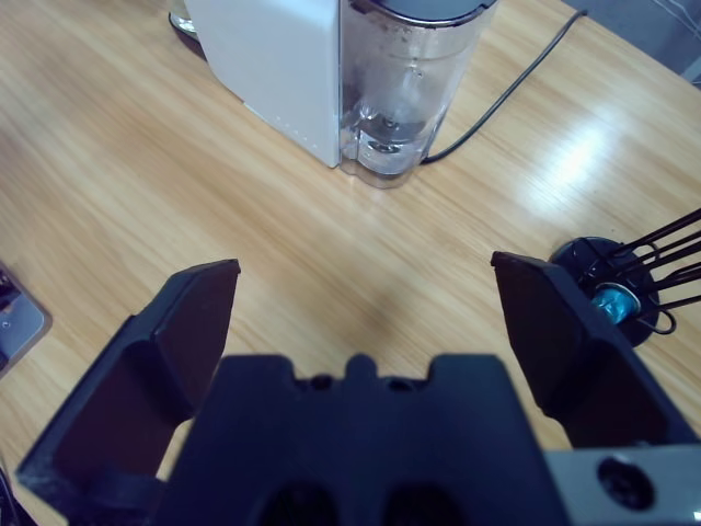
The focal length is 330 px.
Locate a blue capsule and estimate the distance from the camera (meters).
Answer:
(612, 302), 0.268 meters

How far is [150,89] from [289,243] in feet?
0.785

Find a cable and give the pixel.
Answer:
(514, 87)

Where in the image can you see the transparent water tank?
(405,78)

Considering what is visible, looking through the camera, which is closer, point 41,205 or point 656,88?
point 41,205

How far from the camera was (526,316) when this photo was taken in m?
0.098

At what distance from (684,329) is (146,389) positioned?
435 mm

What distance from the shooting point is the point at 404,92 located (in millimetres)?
221

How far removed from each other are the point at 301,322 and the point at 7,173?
1.093 ft

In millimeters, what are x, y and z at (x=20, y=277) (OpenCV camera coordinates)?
(-302, -1, 281)

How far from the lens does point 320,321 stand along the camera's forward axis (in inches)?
11.34

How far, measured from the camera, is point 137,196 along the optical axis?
0.311 metres

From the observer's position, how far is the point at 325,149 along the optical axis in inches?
12.22

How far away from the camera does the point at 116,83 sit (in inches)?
13.70

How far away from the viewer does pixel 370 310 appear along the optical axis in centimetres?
29.4

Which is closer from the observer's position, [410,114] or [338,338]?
[410,114]

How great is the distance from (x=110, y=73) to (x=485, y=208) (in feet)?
1.426

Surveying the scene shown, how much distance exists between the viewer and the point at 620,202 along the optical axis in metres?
0.347

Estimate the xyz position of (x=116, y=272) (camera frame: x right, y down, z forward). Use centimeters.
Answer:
(-21.7, -0.6, 28.8)

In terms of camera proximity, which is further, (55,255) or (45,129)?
(45,129)
